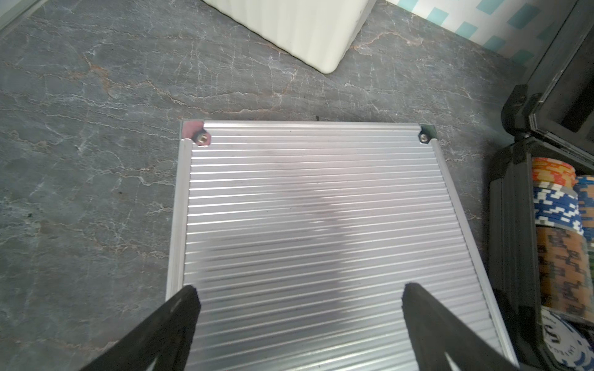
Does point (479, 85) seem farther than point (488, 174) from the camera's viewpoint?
Yes

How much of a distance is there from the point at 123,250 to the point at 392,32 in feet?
1.371

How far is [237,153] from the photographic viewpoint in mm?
143

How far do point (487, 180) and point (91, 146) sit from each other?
1.420 feet

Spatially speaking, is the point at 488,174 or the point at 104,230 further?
the point at 488,174

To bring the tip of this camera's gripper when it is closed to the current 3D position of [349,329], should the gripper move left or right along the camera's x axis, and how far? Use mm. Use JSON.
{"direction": "right", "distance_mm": 29}

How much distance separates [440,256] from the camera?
14.8cm

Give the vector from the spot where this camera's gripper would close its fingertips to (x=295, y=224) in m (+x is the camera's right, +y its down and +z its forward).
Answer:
(-0.002, -0.023, 0.041)

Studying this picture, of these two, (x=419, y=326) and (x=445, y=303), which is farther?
(x=445, y=303)

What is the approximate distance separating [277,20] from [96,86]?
190mm

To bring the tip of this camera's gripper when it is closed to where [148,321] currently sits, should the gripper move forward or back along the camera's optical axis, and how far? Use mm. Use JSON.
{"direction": "back", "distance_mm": 23}

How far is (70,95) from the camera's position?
7.62 inches

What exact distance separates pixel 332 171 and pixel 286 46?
0.174m

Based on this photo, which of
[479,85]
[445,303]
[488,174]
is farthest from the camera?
[479,85]

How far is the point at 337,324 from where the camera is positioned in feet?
0.401

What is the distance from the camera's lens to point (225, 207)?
0.427 ft

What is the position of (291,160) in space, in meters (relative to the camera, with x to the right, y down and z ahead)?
(-0.006, -0.014, 0.150)

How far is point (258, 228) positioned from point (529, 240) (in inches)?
9.60

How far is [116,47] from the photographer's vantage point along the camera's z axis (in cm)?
21.8

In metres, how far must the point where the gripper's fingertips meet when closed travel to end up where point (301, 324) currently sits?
0.036

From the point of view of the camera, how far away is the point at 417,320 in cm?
8.4

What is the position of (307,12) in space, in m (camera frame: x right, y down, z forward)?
(0.007, -0.151, 0.200)

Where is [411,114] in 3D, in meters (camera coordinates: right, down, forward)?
(0.147, -0.081, 0.273)

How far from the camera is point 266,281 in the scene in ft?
0.401

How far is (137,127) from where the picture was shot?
19.7cm

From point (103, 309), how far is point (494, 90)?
531 millimetres

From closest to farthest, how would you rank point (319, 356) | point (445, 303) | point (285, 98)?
point (319, 356)
point (445, 303)
point (285, 98)
